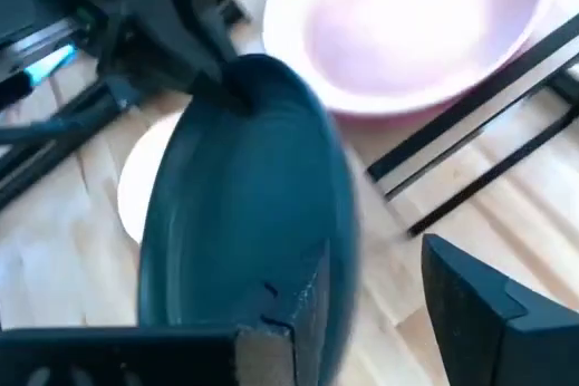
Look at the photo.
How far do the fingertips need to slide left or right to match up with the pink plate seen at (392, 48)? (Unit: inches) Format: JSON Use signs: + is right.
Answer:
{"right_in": 1.0}
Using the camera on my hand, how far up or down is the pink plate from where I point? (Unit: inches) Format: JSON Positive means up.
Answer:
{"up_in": 2.3}
